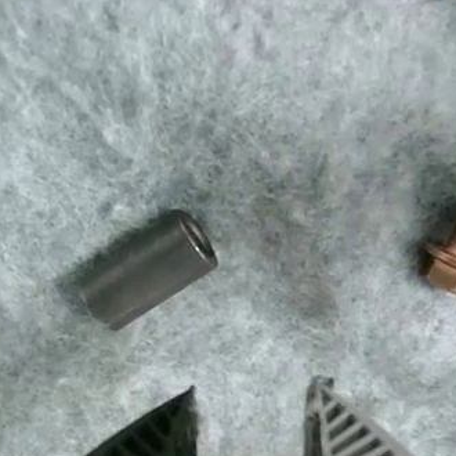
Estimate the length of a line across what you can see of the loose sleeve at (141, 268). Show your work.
Physical span ≈ 3.9 cm
Edge pixels: (85, 305), (204, 229)
Span in the image = √((204 − 85)² + (305 − 229)²) = 141 px
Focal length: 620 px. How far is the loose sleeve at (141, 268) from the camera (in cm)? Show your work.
Distance from the camera = focal length × physical span ÷ span in the image = 620 × 3.9 ÷ 141 = 17.1 cm
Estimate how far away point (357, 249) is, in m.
0.175
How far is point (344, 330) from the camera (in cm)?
18.8
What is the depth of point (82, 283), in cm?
17.3
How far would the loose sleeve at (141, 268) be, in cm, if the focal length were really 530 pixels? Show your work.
Distance from the camera = focal length × physical span ÷ span in the image = 530 × 3.9 ÷ 141 = 14.7 cm
